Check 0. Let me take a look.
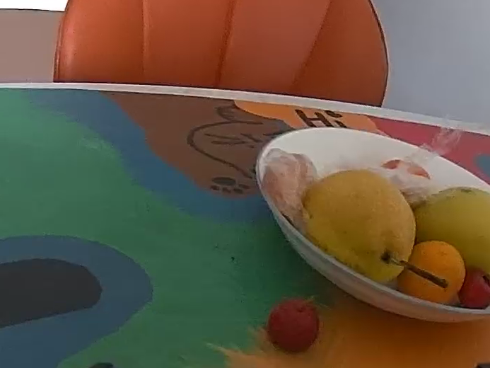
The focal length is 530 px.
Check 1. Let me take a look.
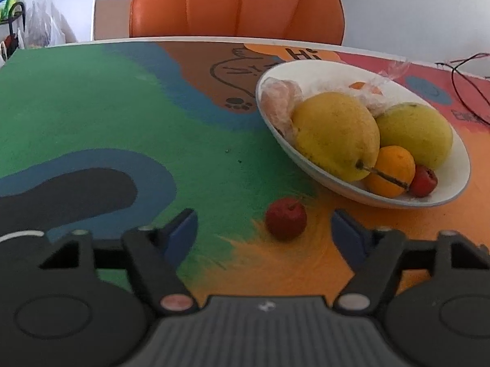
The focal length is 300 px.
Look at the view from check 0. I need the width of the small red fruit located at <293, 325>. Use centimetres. 2.6 centimeters.
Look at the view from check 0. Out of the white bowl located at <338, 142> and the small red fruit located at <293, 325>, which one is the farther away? The white bowl.
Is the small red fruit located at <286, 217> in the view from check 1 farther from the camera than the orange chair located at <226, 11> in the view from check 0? Nope.
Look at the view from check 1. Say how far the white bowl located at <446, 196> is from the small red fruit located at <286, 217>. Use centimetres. 12.2 centimeters.
